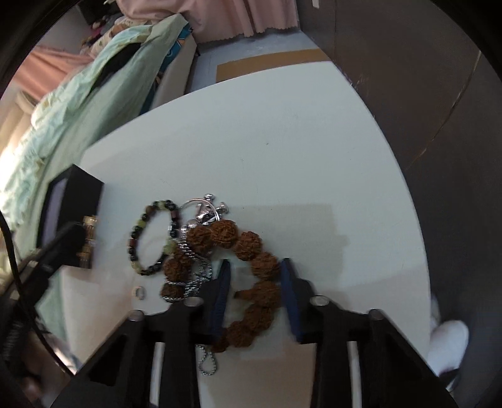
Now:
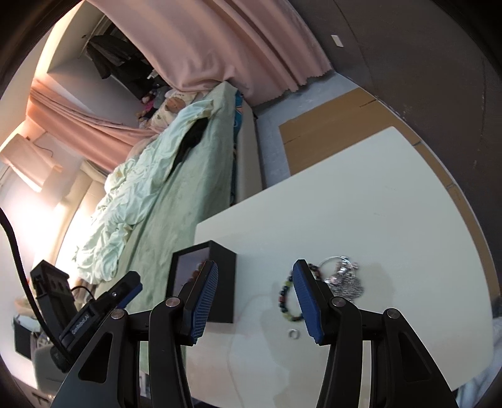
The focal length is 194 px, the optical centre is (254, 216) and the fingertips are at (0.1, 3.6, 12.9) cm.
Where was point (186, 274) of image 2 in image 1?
[55, 207]
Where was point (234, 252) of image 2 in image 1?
[101, 180]
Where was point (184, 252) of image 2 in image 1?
[57, 181]
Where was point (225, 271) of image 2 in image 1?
[86, 203]
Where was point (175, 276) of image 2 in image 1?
[49, 211]
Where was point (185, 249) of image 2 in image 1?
[57, 177]
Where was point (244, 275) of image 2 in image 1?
[107, 209]
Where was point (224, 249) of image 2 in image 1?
[89, 177]
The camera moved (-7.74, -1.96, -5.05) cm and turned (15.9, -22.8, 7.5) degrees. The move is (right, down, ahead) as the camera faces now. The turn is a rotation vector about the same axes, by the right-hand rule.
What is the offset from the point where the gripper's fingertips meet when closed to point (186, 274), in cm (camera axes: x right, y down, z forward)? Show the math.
Same point in image 1: (55, 207)
Lens distortion: too large to triangulate
Depth by eye: about 32.6 cm
Right of the camera: about -12.2 cm
Down from the camera: about 10.5 cm
Offset = (right, down, depth) - fingertips = (-12.2, 10.5, 32.6) - (0.1, 3.6, 12.9) = (-12.3, 6.9, 19.7) cm
Would closing now pinch that exact spot? no
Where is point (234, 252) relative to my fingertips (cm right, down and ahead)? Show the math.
Same point in image 1: (101, 180)
Lens distortion: too large to triangulate
Depth by eye: about 31.7 cm
Right of the camera = (x - centre x) * depth / focal length = (234 - 254) * 31.7 / 194 = -3.3 cm
Down from the camera = (y - centre y) * depth / focal length = (252 - 216) * 31.7 / 194 = 5.9 cm
Offset = (right, down, depth) - fingertips = (-3.3, 5.9, 31.7) - (0.1, 3.6, 12.9) = (-3.4, 2.3, 18.8) cm
Would closing now pinch that exact spot? no
